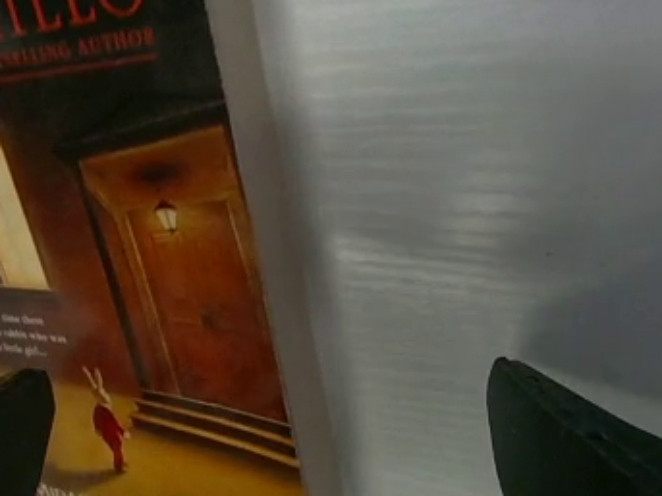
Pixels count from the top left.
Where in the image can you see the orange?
No orange visible
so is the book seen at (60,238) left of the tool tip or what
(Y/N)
Y
